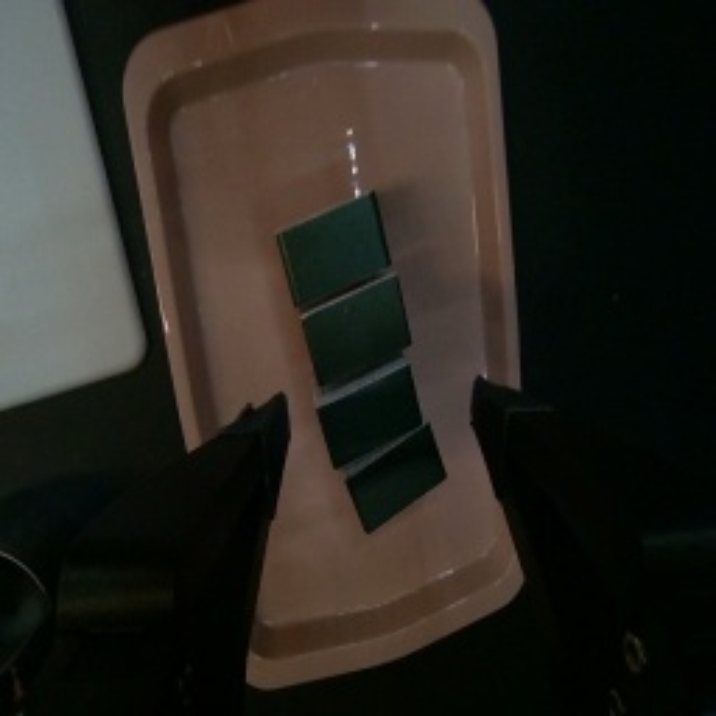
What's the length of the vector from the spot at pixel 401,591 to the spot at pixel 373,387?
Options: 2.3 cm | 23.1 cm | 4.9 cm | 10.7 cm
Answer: 10.7 cm
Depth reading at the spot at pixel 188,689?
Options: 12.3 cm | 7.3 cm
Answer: 7.3 cm
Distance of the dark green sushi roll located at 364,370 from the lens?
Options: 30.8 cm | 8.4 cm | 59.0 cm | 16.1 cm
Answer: 16.1 cm
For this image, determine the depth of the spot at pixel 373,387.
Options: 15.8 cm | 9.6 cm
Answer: 15.8 cm
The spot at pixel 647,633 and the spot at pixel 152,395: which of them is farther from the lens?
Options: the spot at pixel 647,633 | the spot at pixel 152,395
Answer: the spot at pixel 152,395
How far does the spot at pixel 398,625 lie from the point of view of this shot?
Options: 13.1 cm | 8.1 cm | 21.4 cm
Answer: 21.4 cm
